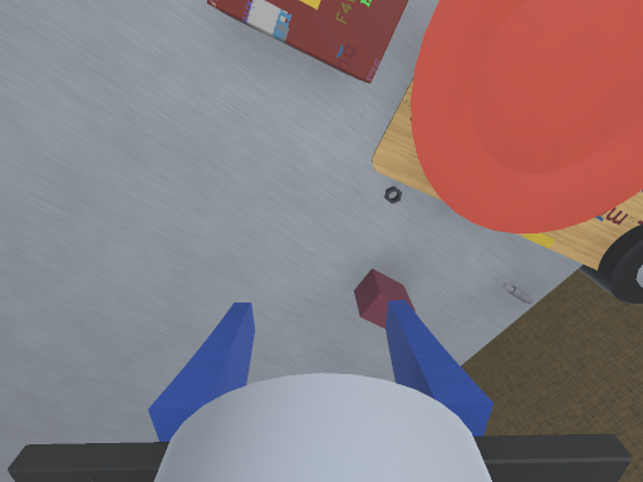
depth from camera for the plug at pixel (518,294)
I need it in cm. Format: JSON
Answer:
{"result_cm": 36}
Straight-line distance, the plate at pixel (531,109) to the plug at pixel (518,294)? I need it in cm. Format: JSON
Answer:
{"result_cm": 18}
Estimate how far the point at (249,54) lies from the point at (182,48) in the physical scene. I need it in cm. Format: JSON
Answer:
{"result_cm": 5}
What is the distance between the camera and the point at (249,54)? I need it in cm. Format: JSON
Answer:
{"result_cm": 25}
For this image, determine the depth of the nut at pixel (389,191). I need it in cm. Format: JSON
Answer:
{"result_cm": 30}
Say the depth of the plate at pixel (531,109). I need it in cm. Format: JSON
Answer:
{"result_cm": 27}
Could you check if the block at pixel (377,296) is closer to the camera than 60 centimeters? Format: JSON
Answer:
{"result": true}
what depth is the point at (499,339) at
I need it in cm. Format: JSON
Answer:
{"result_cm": 78}
